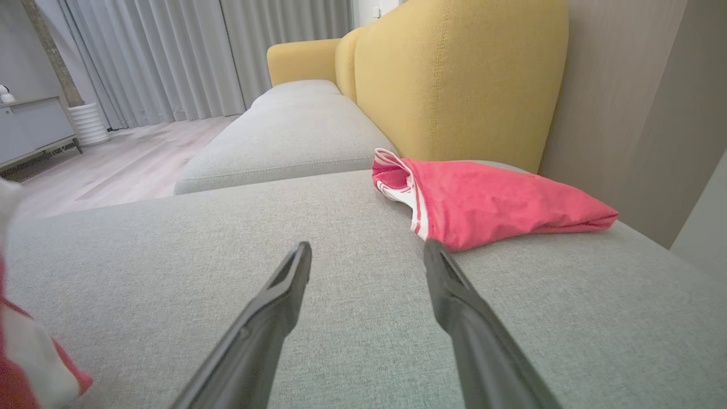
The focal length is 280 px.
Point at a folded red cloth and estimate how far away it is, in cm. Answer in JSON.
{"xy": [488, 201], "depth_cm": 29.1}
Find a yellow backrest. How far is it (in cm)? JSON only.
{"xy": [454, 80], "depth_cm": 54.2}
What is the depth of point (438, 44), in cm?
52.5
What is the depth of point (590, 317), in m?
0.20
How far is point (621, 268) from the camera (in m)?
0.24
